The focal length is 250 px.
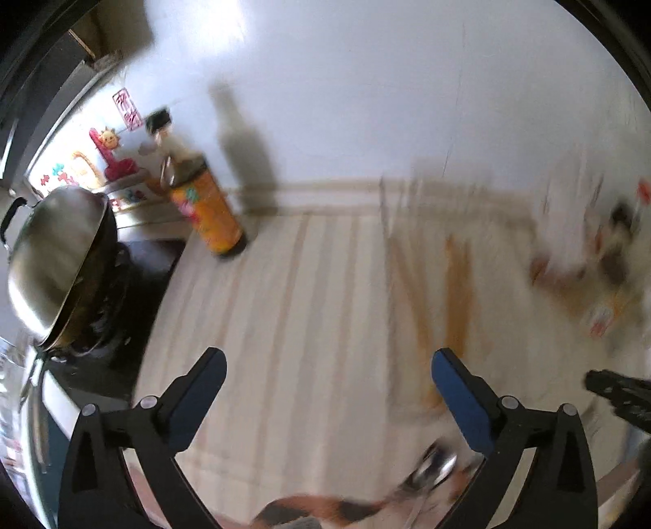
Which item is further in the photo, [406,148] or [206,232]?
[206,232]

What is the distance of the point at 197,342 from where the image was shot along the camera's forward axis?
11.97 inches

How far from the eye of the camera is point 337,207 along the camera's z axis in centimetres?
38.8

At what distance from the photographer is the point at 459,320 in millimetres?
278

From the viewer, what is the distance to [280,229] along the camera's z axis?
387 millimetres

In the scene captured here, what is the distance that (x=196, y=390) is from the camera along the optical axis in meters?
0.074

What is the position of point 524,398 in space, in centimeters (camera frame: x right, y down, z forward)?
(24.7, 15.4, 21.1)

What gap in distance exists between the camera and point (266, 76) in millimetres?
217

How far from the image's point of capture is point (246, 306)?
1.066 feet

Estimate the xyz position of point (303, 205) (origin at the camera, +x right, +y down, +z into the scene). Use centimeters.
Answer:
(-4.0, -11.5, 39.3)

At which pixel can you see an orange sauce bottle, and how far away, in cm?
(208, 212), 28.5 cm

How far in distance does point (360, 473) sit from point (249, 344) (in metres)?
0.207

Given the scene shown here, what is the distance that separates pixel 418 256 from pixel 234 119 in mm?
317

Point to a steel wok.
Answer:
[53, 261]

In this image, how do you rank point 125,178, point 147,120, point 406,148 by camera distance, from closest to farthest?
point 147,120
point 406,148
point 125,178

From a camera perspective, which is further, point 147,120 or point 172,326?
point 172,326

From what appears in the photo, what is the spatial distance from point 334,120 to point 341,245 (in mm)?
175

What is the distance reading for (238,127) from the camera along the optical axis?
285 millimetres

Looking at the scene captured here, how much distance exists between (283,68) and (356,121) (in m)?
0.114
